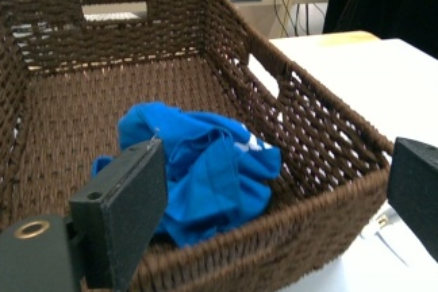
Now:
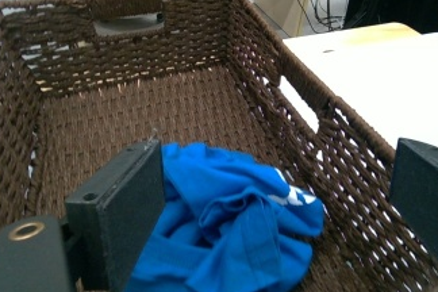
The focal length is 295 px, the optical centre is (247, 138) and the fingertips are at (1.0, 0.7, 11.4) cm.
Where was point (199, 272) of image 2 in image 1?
[169, 199]
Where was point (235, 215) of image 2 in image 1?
[201, 151]
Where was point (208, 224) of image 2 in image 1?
[177, 160]
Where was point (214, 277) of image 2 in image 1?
[181, 202]
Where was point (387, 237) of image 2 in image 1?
[332, 173]
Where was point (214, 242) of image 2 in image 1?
[183, 179]
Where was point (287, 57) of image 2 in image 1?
[253, 35]
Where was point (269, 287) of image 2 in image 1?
[229, 212]
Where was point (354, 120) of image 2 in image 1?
[305, 77]
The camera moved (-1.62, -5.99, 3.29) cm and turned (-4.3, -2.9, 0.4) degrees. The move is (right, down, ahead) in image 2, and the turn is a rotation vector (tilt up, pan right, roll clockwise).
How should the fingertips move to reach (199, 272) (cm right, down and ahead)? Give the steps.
Same point in image 1: (169, 199)
Lens distortion: small
Without the rotation = (169, 199) rotated by (4.3, 2.9, -0.4) degrees = (186, 176)
Disparity in y = 176 - 272 = -96 px
Pixels from centre = 176 - 138 = 38 px
Depth = (focal length * move down - pixels from centre * move ahead) / disparity = (295 * (-5.99) - 38 * 3.29) / (-96) = (-1767.05 - 125.02) / (-96) = -1892.07 / (-96) = 19.7 cm
Right of the camera = (x - centre x) * depth / focal length = (199 - 247) * 19.7 / 295 = -3.2 cm
Down from the camera = (y - centre y) * depth / focal length = (272 - 138) * 19.7 / 295 = 8.9 cm
From the fingertips = (right, down, depth) - fingertips = (-3.2, 8.9, 19.7) - (1.0, 0.7, 11.4) = (-4.2, 8.2, 8.3) cm
Between the fingers? no
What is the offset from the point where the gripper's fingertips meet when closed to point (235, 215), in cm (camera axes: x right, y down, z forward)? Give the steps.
Same point in image 1: (201, 151)
Lens distortion: small
Without the rotation = (201, 151) rotated by (4.3, 2.9, -0.4) degrees = (216, 129)
Disparity in y = 129 - 215 = -86 px
Pixels from centre = 129 - 138 = -9 px
Depth = (focal length * move down - pixels from centre * move ahead) / disparity = (295 * (-5.99) - (-9) * 3.29) / (-86) = (-1767.05 - (-29.61)) / (-86) = -1737.44 / (-86) = 20.2 cm
Right of the camera = (x - centre x) * depth / focal length = (235 - 247) * 20.2 / 295 = -0.8 cm
Down from the camera = (y - centre y) * depth / focal length = (215 - 138) * 20.2 / 295 = 5.3 cm
From the fingertips = (right, down, depth) - fingertips = (-0.8, 5.3, 20.2) - (1.0, 0.7, 11.4) = (-1.8, 4.6, 8.8) cm
Between the fingers? no
